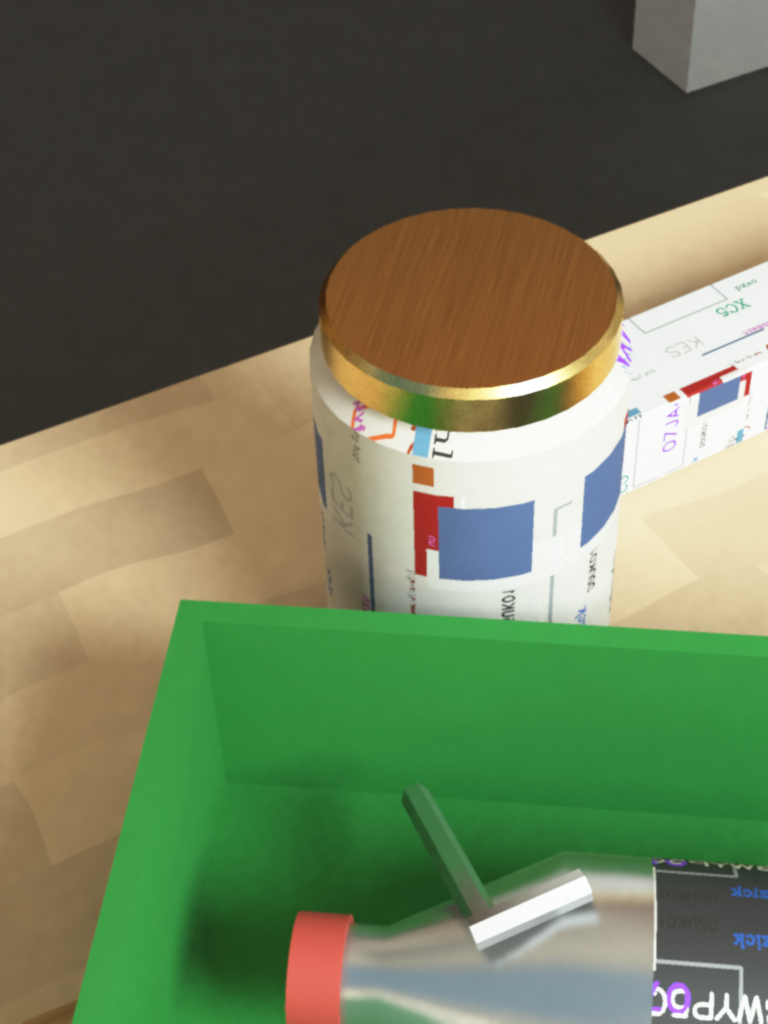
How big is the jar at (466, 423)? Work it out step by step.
Real span ≈ 11.4 cm
Edge pixels: (455, 616), (480, 208)
Apparent span = √((480 − 455)² + (616 − 208)²) = 409 px
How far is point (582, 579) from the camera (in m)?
0.516
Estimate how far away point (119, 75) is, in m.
2.338
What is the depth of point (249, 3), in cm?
245.9
